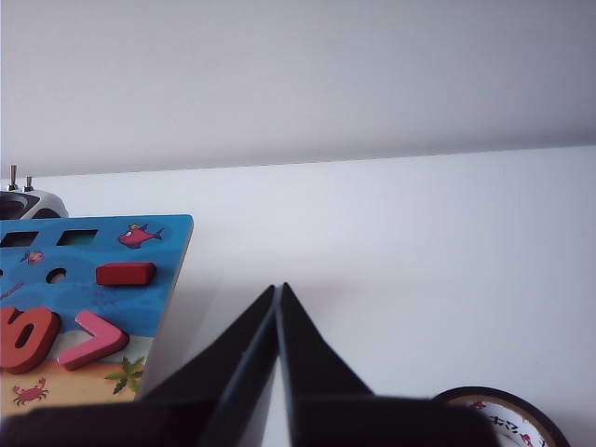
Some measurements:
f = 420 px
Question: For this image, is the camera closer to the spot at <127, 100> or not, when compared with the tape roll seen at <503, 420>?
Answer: No

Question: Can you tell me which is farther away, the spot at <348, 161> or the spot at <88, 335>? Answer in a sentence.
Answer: The spot at <348, 161> is further.

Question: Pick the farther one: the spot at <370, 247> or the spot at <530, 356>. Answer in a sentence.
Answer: The spot at <370, 247>, it's more distant.

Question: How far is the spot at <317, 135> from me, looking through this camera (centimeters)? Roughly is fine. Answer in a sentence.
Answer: The depth is 60 cm.

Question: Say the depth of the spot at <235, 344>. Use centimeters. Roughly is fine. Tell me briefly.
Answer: 8 cm from the camera.

